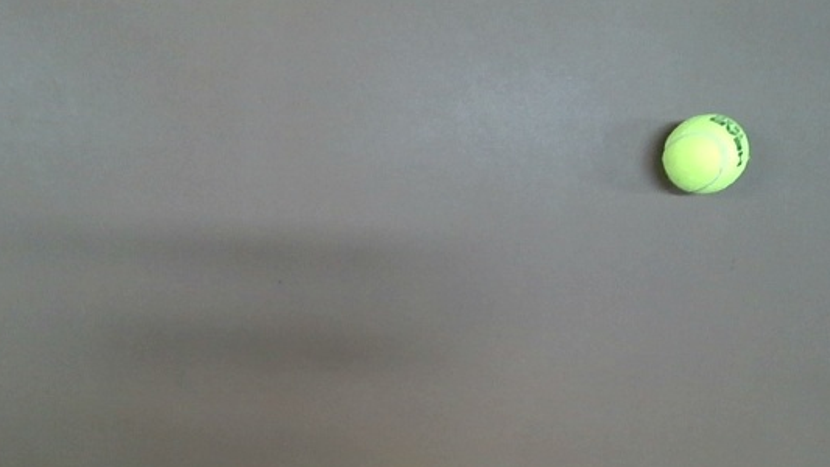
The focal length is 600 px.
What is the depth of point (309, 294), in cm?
59.5
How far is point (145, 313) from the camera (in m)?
0.606
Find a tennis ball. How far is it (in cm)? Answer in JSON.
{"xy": [707, 153], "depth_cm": 49.5}
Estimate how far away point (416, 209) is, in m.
0.573
